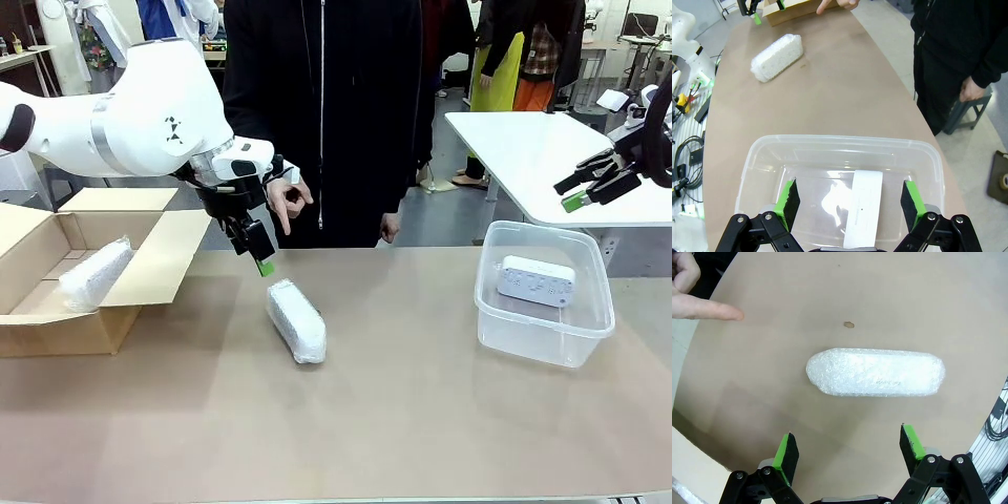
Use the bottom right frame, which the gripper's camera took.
gripper opening for the wrapped clock @ (875, 372): 5.6 cm
depth of the wrapped clock @ (875, 372): 21.4 cm
